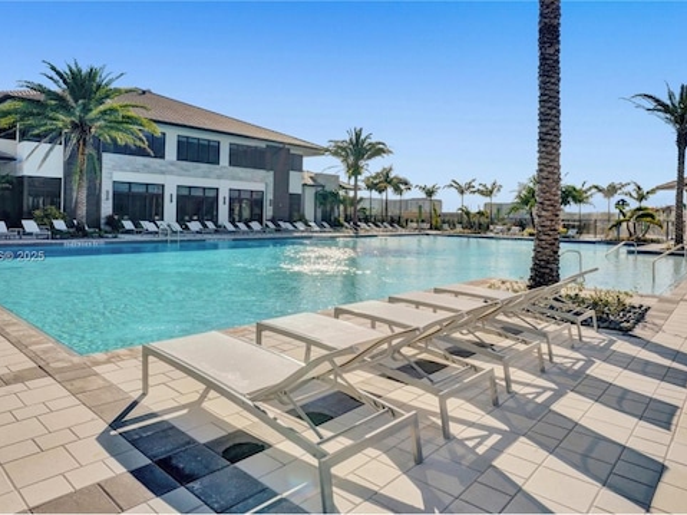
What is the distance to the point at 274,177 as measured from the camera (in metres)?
33.7

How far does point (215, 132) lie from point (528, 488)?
1132 inches

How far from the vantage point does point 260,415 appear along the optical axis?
2831 millimetres

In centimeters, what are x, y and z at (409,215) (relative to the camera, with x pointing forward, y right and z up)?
(4648, 616, 392)

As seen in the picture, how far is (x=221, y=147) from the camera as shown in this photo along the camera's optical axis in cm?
3033

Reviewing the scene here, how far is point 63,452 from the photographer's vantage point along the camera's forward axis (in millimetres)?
2971

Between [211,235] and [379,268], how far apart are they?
13.3 m

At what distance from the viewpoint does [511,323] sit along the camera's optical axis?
19.1ft

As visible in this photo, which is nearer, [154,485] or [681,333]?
[154,485]

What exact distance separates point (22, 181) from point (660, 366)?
82.5ft

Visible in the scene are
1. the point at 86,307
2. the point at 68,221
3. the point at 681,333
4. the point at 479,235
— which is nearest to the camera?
the point at 681,333

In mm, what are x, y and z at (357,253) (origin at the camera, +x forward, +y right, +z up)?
(21525, 606, 190)

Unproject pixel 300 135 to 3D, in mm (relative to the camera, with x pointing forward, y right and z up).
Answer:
(36634, -3259, 9143)

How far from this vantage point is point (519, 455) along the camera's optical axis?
3.25 m

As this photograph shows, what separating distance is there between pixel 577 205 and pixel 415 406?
40.2 meters

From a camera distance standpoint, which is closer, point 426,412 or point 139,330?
point 426,412

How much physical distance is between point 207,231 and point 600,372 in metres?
25.3

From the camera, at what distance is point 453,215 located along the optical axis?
4511 cm

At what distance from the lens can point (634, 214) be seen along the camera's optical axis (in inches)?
1178

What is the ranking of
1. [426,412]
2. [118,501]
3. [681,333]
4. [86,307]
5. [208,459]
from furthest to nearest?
[86,307] > [681,333] > [426,412] > [208,459] > [118,501]

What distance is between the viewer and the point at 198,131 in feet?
93.2

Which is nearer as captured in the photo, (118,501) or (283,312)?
(118,501)

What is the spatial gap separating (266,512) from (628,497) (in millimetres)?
2010
